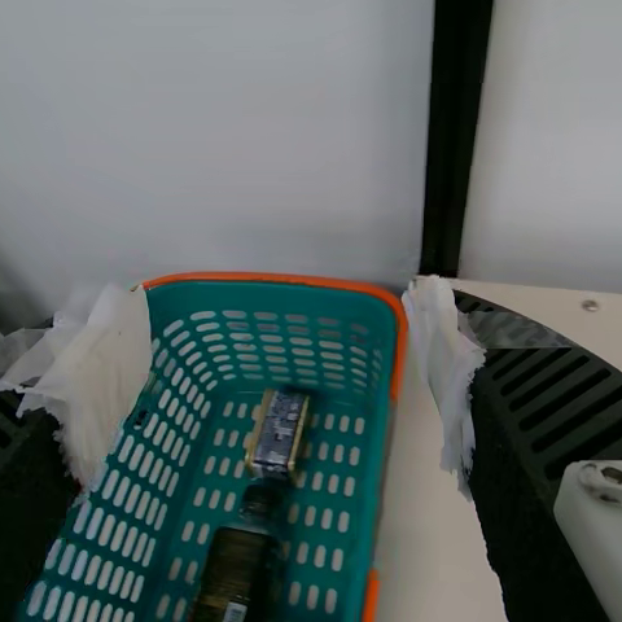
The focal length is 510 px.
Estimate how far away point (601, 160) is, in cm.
44.5
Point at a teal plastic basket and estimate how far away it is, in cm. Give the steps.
Position in the image: (235, 336)
Opposite edges: (194, 596), (242, 275)
Span in the image = √((242 − 194)² + (596 − 275)²) = 325 px
Physical span ≈ 32.4 cm
Distance = focal length × physical span ÷ span in the image = 510 × 32.4 ÷ 325 = 50.8 cm
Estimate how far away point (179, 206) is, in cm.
62.5
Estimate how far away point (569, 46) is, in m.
0.382
